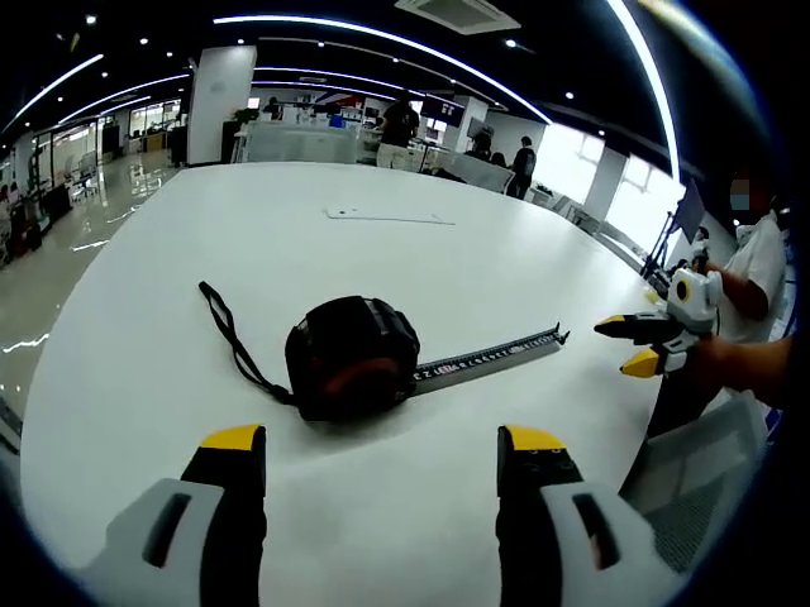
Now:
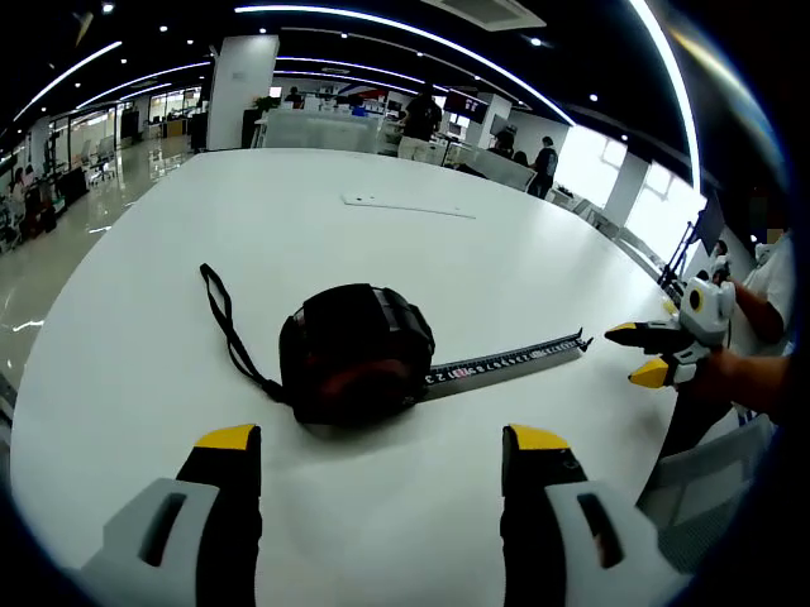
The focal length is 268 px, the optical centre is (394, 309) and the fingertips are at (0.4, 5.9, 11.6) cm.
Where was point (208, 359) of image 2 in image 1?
[210, 367]
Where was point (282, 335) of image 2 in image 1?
[288, 344]
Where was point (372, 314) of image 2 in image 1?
[365, 321]
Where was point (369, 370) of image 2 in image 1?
[365, 369]
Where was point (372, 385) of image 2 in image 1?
[368, 382]
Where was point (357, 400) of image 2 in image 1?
[355, 396]
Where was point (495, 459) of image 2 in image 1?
[490, 458]
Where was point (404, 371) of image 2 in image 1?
[395, 368]
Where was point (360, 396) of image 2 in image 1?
[357, 393]
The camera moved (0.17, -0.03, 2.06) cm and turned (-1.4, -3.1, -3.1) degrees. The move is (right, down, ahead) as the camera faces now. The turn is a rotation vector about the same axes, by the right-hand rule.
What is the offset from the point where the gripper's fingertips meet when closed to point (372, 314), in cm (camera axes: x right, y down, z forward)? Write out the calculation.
Match in image 1: (365, 321)
Lens distortion: small
Corrected for the turn = (365, 321) rotated by (1.4, 3.1, 3.1) degrees = (379, 313)
Shift in x = 379 − 372 = 7 px, too small to triangulate
Depth by eye ≈ 12.1 cm
Right of the camera = (x − centre x) × depth / focal length = (372 − 394) × 12.1 / 268 = -1.0 cm
Down from the camera = (y − centre y) × depth / focal length = (314 − 309) × 12.1 / 268 = 0.2 cm
From the fingertips = (right, down, depth) − fingertips = (-1.0, 0.2, 12.1) − (0.4, 5.9, 11.6) = (-1.4, -5.7, 0.5) cm
Between the fingers? no
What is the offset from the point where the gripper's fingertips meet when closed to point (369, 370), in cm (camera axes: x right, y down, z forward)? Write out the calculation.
Match in image 1: (365, 369)
Lens distortion: small
Corrected for the turn = (365, 369) rotated by (1.4, 3.1, 3.1) degrees = (377, 361)
Shift in y = 361 − 370 = -9 px, too small to triangulate
Depth by eye ≈ 12.4 cm
Right of the camera = (x − centre x) × depth / focal length = (369 − 394) × 12.4 / 268 = -1.2 cm
Down from the camera = (y − centre y) × depth / focal length = (370 − 309) × 12.4 / 268 = 2.8 cm
From the fingertips = (right, down, depth) − fingertips = (-1.2, 2.8, 12.4) − (0.4, 5.9, 11.6) = (-1.6, -3.1, 0.8) cm
Between the fingers? no
